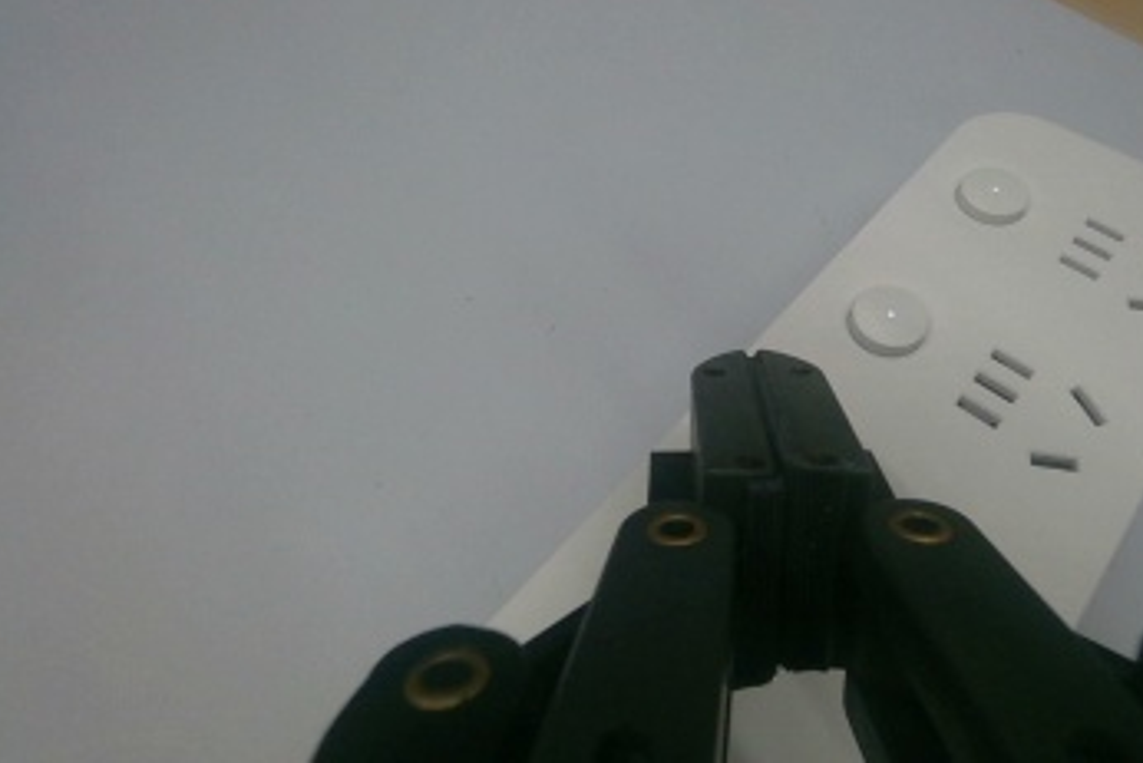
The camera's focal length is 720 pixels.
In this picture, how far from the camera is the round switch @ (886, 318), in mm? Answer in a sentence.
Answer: The estimated depth of the round switch @ (886, 318) from the camera is 135 mm.
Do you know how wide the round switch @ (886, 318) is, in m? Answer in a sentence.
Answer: Side to side, the width of the round switch @ (886, 318) is about 0.014 m.
